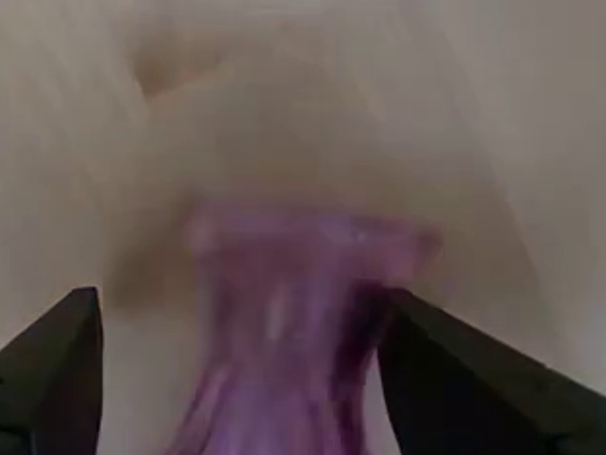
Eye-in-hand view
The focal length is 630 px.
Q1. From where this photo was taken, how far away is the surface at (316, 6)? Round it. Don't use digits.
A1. eleven centimetres

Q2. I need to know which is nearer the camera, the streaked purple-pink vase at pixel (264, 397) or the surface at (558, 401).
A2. the surface at (558, 401)

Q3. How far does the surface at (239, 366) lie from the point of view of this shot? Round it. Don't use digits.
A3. twelve centimetres

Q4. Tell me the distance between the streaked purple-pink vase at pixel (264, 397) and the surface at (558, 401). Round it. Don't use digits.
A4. six centimetres

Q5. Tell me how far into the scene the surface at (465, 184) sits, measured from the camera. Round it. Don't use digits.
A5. twelve centimetres

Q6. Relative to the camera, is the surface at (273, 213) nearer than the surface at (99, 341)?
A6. no

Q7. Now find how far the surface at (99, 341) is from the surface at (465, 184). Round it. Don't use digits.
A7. seven centimetres

